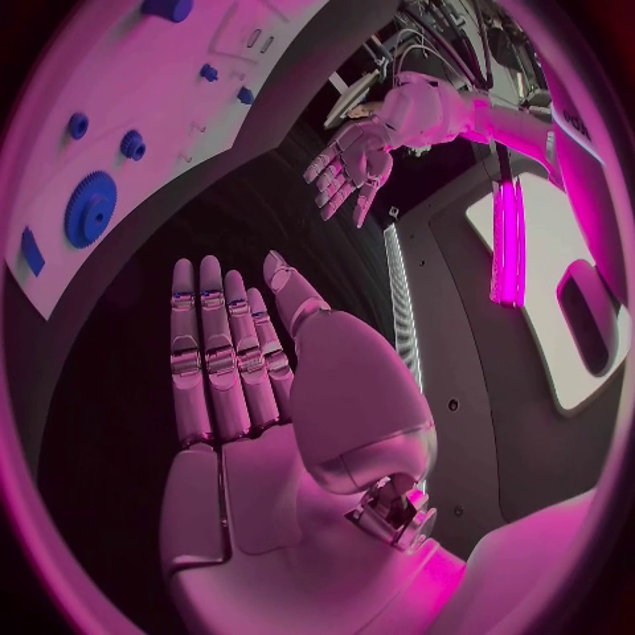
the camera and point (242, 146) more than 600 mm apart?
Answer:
nope
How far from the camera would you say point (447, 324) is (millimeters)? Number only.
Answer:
1336
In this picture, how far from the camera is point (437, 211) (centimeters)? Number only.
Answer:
211.4
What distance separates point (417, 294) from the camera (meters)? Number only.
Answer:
1.757
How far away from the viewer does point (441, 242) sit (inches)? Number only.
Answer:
71.2
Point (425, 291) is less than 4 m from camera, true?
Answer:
yep
